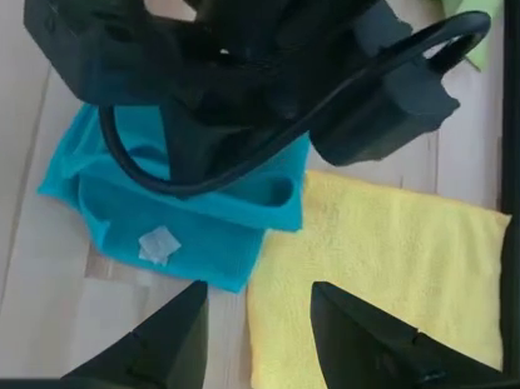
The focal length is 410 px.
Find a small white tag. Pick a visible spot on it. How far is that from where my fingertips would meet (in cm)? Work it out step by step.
Where the fingertips would meet: pixel (261, 295), depth ~ 10.9 cm
Small white tag: pixel (161, 243), depth ~ 27.1 cm
Ahead = object depth - fingertip depth = 27.1 - 10.9 = 16.2 cm
Right of the fingertips ~ -5.1 cm
Down from the fingertips ~ -0.8 cm
Straight-line distance = sqrt(ahead**2 + right**2 + down**2) = sqrt(16.2**2 + (-5.1)**2 + (-0.8)**2) = 17.0 cm
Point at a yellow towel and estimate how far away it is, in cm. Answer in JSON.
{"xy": [400, 244], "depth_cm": 36.5}
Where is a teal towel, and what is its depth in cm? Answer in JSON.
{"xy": [204, 232], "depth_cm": 28.3}
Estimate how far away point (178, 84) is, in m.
0.144
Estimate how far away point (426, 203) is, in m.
0.382
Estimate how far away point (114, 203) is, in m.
0.263
